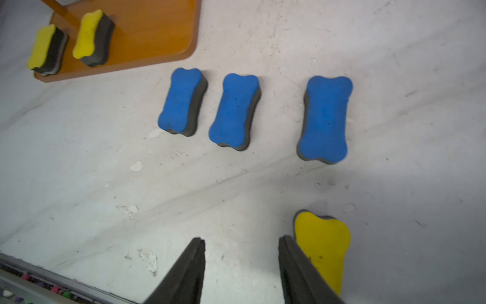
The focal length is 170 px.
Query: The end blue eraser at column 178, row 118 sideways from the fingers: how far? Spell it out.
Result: Left by sixty-seven millimetres.
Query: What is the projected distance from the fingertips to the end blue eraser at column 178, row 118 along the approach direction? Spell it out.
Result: One hundred eleven millimetres.
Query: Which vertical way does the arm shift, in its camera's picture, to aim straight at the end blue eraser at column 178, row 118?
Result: Up.
